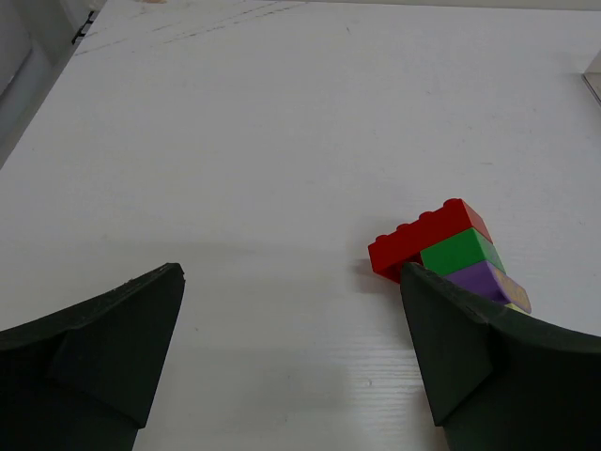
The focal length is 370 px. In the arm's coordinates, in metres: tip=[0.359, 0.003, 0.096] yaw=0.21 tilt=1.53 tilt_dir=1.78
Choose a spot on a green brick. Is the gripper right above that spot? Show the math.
Green brick: at (468, 248)
Where the gripper would land: (290, 342)
Gap right in the image: about 0.092 m
Gap up in the image: about 0.030 m
Image right, in the arm's axes = (cos(yaw), sin(yaw)) = (cos(0.21), sin(0.21)) = (0.978, 0.208)
Image up, in the arm's axes = (-sin(yaw), cos(yaw)) = (-0.208, 0.978)
Move = gap right * image right + gap up * image up = 0.092 * (0.978, 0.208) + 0.030 * (-0.208, 0.978) = (0.084, 0.048) m
Goal = tip + move = (0.359, 0.003) + (0.084, 0.048) = (0.443, 0.051) m
Length of the move = sqrt(0.084^2 + 0.048^2) = 0.097 m
Lined up (within 0.02 m)? 0.097 >= 0.02, so no
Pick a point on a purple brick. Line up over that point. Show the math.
Purple brick: at (483, 279)
Where the gripper would land: (290, 342)
Gap right in the image: about 0.096 m
Gap up in the image: about 0.012 m
Image right, in the arm's axes = (cos(yaw), sin(yaw)) = (cos(0.21), sin(0.21)) = (0.978, 0.208)
Image up, in the arm's axes = (-sin(yaw), cos(yaw)) = (-0.208, 0.978)
Move = gap right * image right + gap up * image up = 0.096 * (0.978, 0.208) + 0.012 * (-0.208, 0.978) = (0.091, 0.032) m
Goal = tip + move = (0.359, 0.003) + (0.091, 0.032) = (0.450, 0.035) m
Length of the move = sqrt(0.091^2 + 0.032^2) = 0.096 m
Already lined up (within 0.02 m)? 0.096 >= 0.02, so no
